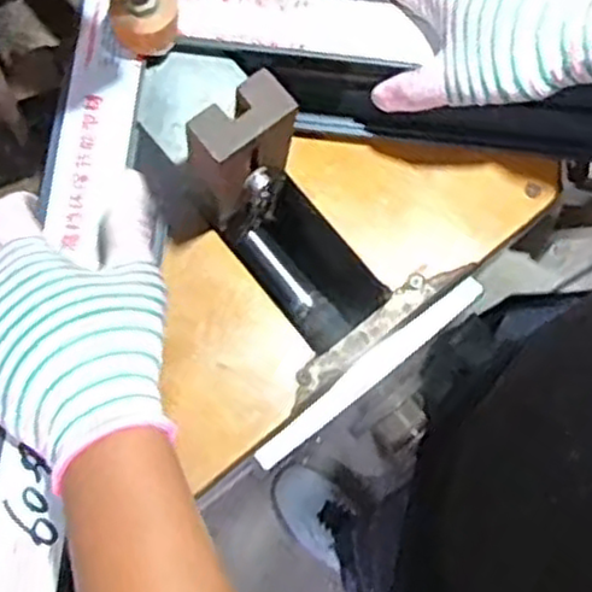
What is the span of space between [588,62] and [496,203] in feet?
0.42

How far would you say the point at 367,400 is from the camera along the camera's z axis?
1.986 ft

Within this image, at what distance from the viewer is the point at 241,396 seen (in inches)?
20.83

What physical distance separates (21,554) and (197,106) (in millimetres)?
273

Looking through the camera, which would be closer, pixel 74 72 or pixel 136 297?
pixel 136 297

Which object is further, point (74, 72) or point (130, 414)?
point (74, 72)

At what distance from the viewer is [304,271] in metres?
0.62

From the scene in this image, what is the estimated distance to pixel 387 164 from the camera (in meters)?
0.57

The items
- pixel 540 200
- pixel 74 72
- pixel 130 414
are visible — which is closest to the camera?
pixel 130 414

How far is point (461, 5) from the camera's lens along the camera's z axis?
49.4 centimetres

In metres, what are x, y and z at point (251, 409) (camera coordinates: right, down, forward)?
(-0.028, 0.069, 0.527)

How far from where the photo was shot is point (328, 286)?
617 mm

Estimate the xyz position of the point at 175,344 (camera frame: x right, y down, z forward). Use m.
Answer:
(-0.077, 0.030, 0.531)

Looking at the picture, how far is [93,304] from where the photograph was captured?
42.7cm

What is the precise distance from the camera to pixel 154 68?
0.51 metres

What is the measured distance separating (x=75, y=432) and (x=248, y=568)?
1025 millimetres

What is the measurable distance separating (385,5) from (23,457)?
34.2 cm

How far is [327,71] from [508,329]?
0.25 meters

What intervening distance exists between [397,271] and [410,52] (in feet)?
0.46

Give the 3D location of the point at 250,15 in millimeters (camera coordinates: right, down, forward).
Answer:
(-28, -173, 509)

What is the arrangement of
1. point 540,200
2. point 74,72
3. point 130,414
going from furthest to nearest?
1. point 540,200
2. point 74,72
3. point 130,414

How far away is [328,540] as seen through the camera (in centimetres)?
134.0
